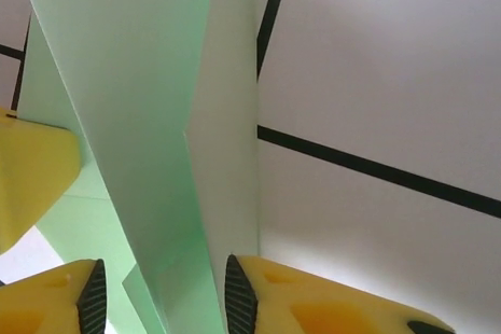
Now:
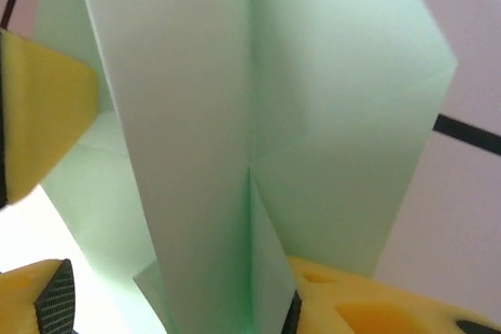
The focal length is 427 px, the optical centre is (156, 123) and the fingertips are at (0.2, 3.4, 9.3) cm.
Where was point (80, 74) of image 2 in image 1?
[59, 141]
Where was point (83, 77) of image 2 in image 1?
[63, 141]
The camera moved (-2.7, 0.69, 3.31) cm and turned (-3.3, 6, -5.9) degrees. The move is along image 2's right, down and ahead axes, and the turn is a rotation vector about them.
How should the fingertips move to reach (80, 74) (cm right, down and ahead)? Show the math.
Same point in image 1: (59, 141)
Lens distortion: small
Corrected for the turn = (59, 141) rotated by (3.3, -6, 5.9) degrees = (11, 104)
Parallax in x = 11 − 80 = -69 px
Pixels from centre = 11 − 156 = -145 px
Depth = (focal length × move right − pixels from centre × move ahead) / parallax = (427 × (-2.7) − (-145) × 3.31) / (-69) = (-1152.9 − (-479.95)) / (-69) = -672.95 / (-69) = 9.8 cm
Right of the camera = (x − centre x) × depth / focal length = (80 − 156) × 9.8 / 427 = -1.7 cm
Down from the camera = (y − centre y) × depth / focal length = (74 − 123) × 9.8 / 427 = -1.1 cm
Offset = (right, down, depth) − fingertips = (-1.7, -1.1, 9.8) − (0.2, 3.4, 9.3) = (-1.9, -4.5, 0.5) cm
If I closed now, would that point be between the fingertips? no
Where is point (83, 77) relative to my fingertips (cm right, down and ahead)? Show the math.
Same point in image 1: (63, 141)
Lens distortion: small
Corrected for the turn = (63, 141) rotated by (3.3, -6, 5.9) degrees = (15, 104)
Parallax in x = 15 − 83 = -68 px
Pixels from centre = 15 − 156 = -141 px
Depth = (focal length × move right − pixels from centre × move ahead) / parallax = (427 × (-2.7) − (-141) × 3.31) / (-68) = (-1152.9 − (-466.71)) / (-68) = -686.19 / (-68) = 10.1 cm
Right of the camera = (x − centre x) × depth / focal length = (83 − 156) × 10.1 / 427 = -1.7 cm
Down from the camera = (y − centre y) × depth / focal length = (77 − 123) × 10.1 / 427 = -1.1 cm
Offset = (right, down, depth) − fingertips = (-1.7, -1.1, 10.1) − (0.2, 3.4, 9.3) = (-1.9, -4.5, 0.8) cm
If I closed now, would that point be between the fingertips? no
